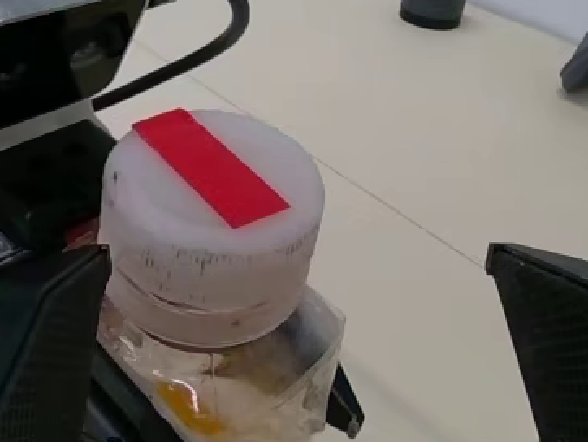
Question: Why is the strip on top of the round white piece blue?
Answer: The strip on top of the round white piece is red, not blue.

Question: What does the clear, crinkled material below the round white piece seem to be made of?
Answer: It seems to be made of thin, see-through plastic.

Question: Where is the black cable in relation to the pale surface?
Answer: The black cable curves over the pale surface, near the top left of the photo.

Question: how far apart the white cap at pixel (x=213, y=221) and the spot at (x=78, y=234)
Answer: 2.3 inches

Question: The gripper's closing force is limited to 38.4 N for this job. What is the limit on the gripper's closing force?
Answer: 38.4 N

